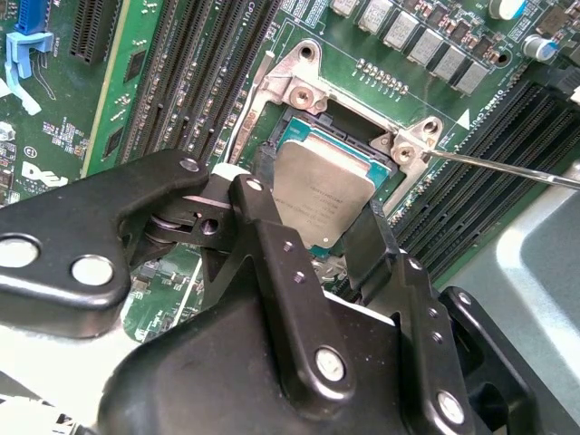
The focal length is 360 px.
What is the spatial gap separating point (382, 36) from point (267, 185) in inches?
2.46

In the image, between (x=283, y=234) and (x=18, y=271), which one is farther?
(x=283, y=234)

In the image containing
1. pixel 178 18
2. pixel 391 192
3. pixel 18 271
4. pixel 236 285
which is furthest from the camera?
pixel 391 192

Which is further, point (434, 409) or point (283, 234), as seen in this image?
point (283, 234)

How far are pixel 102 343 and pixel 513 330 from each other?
0.498ft

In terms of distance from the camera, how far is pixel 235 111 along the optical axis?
13.8cm

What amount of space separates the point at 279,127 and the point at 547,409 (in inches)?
4.61

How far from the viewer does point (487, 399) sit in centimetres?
9.6

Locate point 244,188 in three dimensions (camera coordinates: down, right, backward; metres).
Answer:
(-0.008, -0.013, -0.105)

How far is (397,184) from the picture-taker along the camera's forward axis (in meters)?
0.15

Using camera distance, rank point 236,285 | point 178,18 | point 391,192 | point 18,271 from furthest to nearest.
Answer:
point 391,192 → point 178,18 → point 236,285 → point 18,271

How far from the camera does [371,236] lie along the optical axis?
138mm

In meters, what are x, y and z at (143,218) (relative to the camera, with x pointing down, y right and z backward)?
(0.001, -0.035, -0.087)

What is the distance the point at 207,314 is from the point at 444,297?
3.31 inches

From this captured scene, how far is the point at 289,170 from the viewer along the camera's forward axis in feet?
0.47

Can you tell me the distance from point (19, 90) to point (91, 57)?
27mm

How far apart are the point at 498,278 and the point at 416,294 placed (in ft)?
0.28

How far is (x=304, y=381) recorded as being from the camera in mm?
57

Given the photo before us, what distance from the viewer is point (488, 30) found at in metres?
0.12

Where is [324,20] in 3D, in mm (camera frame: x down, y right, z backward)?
(-66, 12, -121)

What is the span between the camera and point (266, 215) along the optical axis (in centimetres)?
9.8

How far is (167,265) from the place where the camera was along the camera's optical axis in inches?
7.19

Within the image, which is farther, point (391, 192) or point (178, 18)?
point (391, 192)
